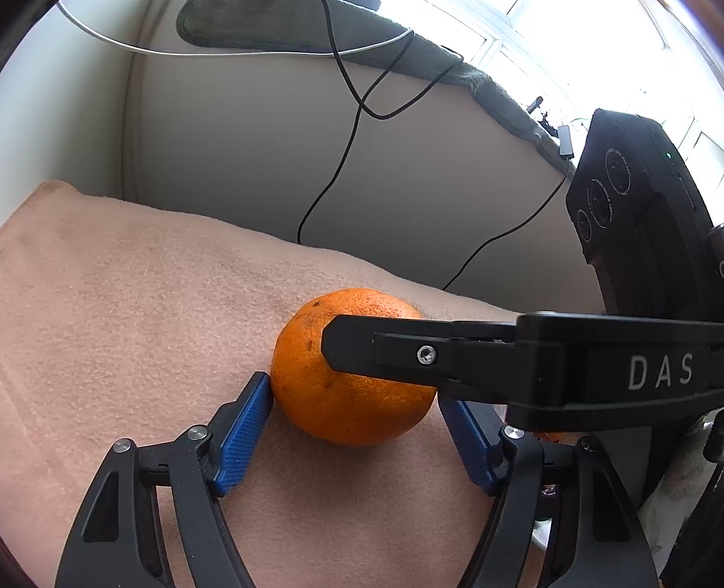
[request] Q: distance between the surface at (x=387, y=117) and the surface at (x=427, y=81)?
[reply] 7.1 centimeters
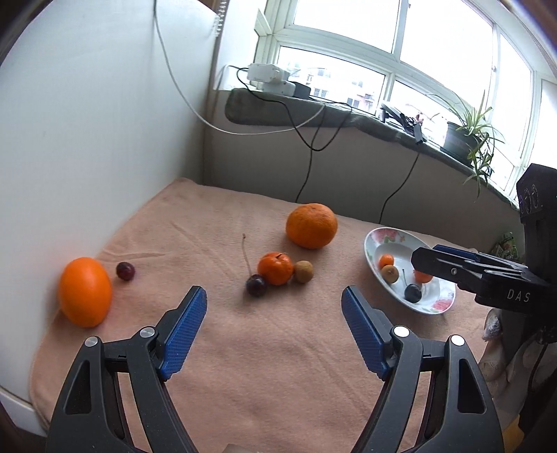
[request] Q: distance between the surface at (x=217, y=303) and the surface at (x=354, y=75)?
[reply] 132.2 centimeters
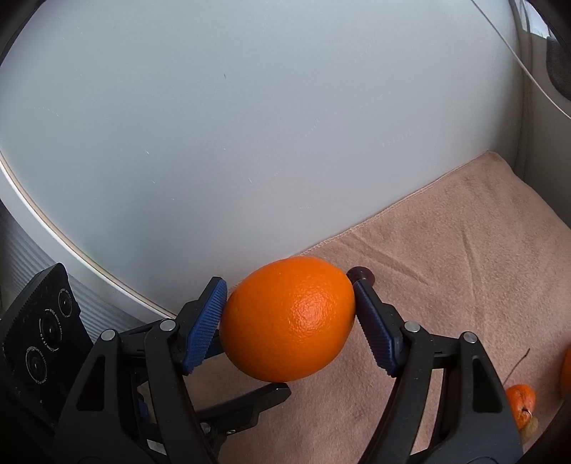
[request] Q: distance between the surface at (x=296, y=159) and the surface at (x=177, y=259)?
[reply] 14.4 centimeters
